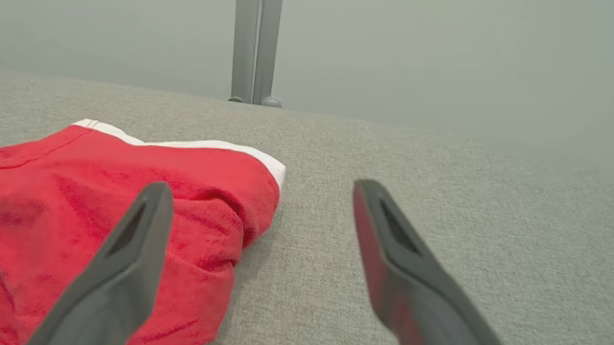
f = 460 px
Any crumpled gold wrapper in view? No
Would you say the point at 248,48 or the red garment at 71,225 is farther from the camera? Answer in a sentence. It's the point at 248,48.
